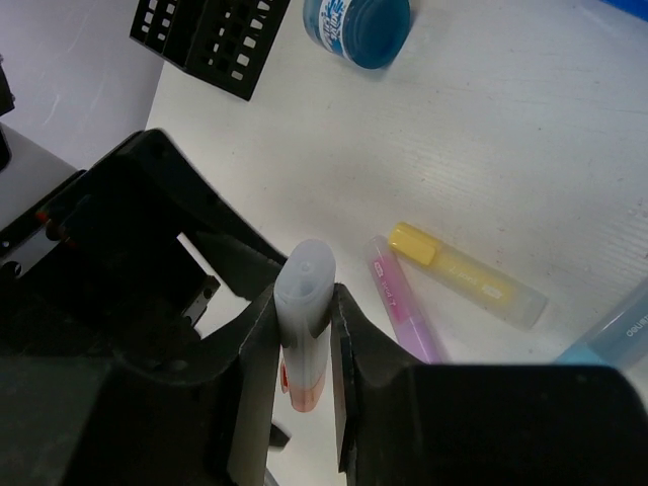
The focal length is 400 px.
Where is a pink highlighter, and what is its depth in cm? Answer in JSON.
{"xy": [415, 339], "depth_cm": 27.5}
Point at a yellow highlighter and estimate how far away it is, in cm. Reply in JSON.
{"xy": [511, 301], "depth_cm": 23.8}
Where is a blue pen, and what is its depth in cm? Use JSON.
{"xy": [615, 343], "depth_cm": 19.9}
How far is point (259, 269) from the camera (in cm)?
18.9
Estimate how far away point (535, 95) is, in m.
0.256
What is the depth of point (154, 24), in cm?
55.5
